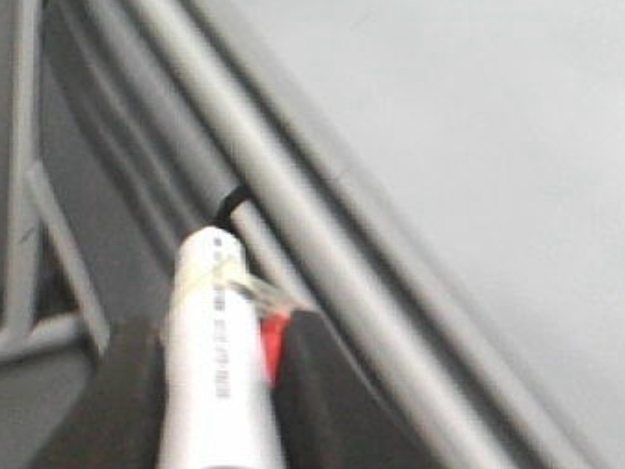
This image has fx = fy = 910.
In this photo, of point column 30, row 175 and point column 183, row 4, the more distant one is point column 30, row 175.
Of point column 542, row 421 and point column 127, row 341, nearest the camera position is point column 127, row 341.
Comparing point column 38, row 335 with point column 250, row 378, the nearer to the camera is point column 250, row 378.
From where the picture was taken, point column 400, row 252 is about 16.7 inches away.
The segment joining point column 127, row 341 and point column 30, row 175 has a length of 37.6 inches.
